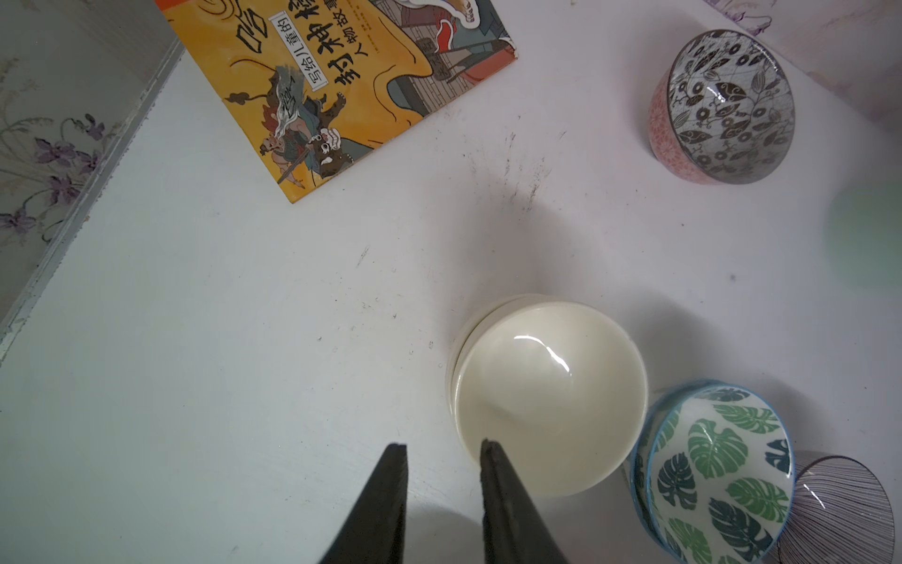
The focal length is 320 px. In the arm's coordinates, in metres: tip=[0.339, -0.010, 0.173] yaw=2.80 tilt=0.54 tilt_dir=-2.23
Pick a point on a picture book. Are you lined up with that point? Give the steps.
Picture book: at (341, 88)
Spot straight below the gripper: (408, 353)
Error right in the picture ≈ -0.053 m
Error up in the picture ≈ 0.198 m
Picture right, in the arm's axes = (cos(yaw), sin(yaw)) = (cos(2.80), sin(2.80)) = (-0.942, 0.335)
Picture up, in the arm's axes = (-sin(yaw), cos(yaw)) = (-0.335, -0.942)
Move = error right * picture right + error up * picture up = -0.053 * (-0.942, 0.335) + 0.198 * (-0.335, -0.942) = (-0.016, -0.204) m
Target = tip + move = (0.339, -0.010) + (-0.016, -0.204) = (0.323, -0.214) m
Distance to move = sqrt((-0.016)^2 + (-0.204)^2) = 0.205 m
Lined up (within 0.02 m)? 0.205 >= 0.02, so no
